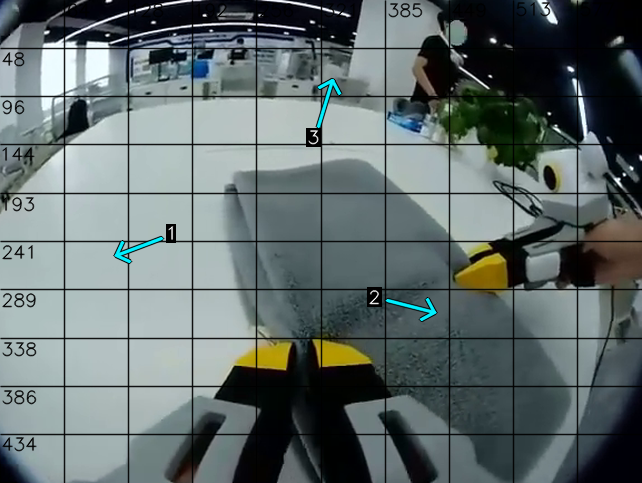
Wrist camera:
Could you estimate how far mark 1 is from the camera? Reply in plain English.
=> From the lens, mark 1 is about 14.0 cm away.
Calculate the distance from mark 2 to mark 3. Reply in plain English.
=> Measured point to point, mark 2 and mark 3 are 286.6 cm apart.
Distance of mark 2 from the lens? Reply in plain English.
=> The range from the camera to mark 2 is 14.5 cm.
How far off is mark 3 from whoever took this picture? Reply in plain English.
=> The camera is separated from mark 3 by 228.3 cm.
